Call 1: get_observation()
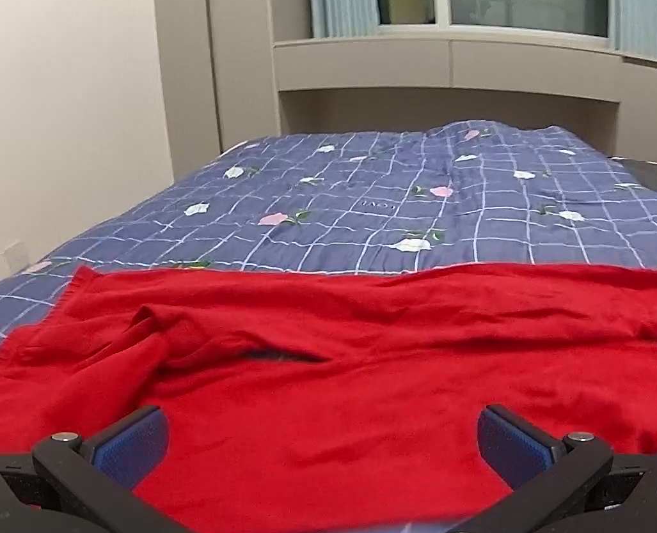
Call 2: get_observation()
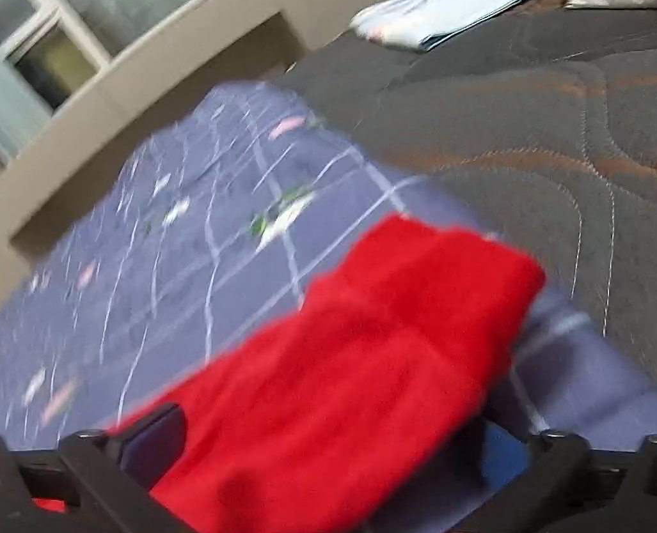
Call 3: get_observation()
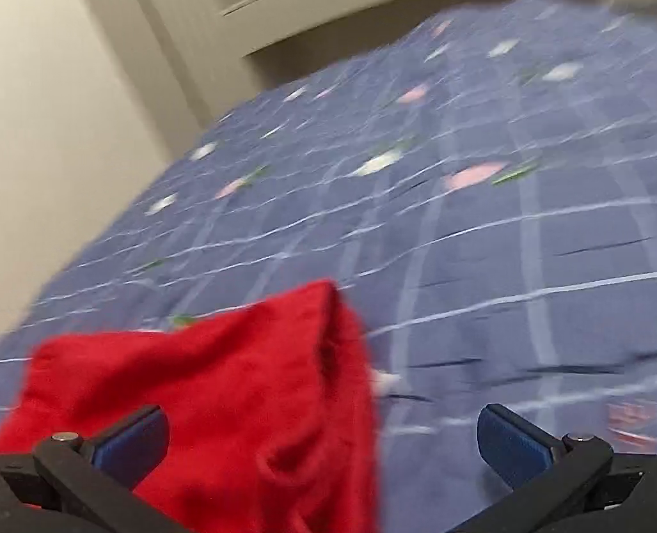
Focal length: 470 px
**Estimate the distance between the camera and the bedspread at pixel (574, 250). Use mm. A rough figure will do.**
227mm

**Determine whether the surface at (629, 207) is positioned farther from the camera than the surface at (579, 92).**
no

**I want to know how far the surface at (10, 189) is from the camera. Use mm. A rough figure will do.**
1276mm

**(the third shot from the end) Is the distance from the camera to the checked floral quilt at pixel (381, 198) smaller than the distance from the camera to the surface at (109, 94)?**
yes

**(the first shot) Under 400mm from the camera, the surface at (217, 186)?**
no

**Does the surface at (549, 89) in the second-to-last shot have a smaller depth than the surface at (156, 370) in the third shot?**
no

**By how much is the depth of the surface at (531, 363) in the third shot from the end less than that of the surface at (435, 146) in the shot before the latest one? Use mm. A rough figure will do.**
56mm

